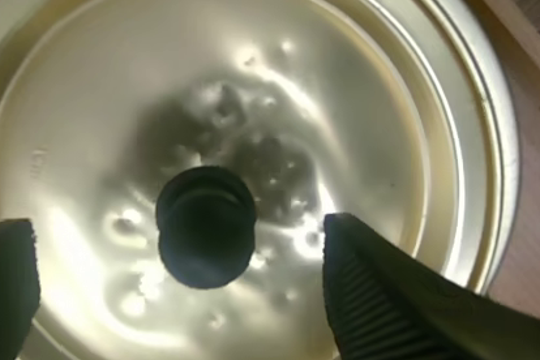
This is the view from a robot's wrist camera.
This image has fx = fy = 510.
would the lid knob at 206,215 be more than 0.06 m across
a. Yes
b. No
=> b
